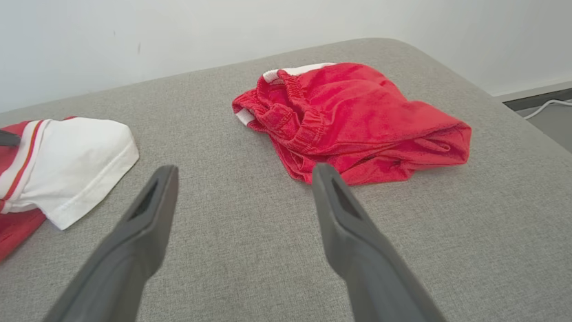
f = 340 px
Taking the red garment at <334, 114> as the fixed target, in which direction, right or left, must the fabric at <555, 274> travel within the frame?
Left.

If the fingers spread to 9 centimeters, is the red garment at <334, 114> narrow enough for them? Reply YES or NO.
NO.

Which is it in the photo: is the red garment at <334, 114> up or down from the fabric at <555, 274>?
Up.

